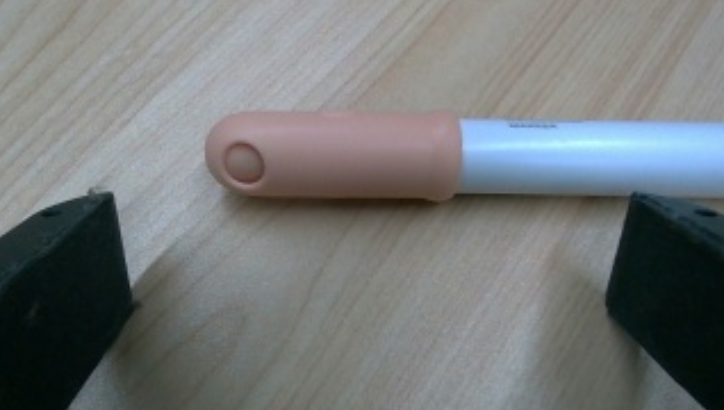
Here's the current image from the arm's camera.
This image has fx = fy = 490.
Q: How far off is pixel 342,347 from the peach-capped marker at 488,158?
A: 43 mm
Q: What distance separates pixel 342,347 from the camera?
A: 90 mm.
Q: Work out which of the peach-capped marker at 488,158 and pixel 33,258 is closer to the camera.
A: That would be pixel 33,258.
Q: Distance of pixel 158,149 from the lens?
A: Pixel 158,149 sits about 104 mm away.
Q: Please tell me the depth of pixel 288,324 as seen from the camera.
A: About 91 mm.
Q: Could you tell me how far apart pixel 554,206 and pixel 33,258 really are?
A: About 93 mm.
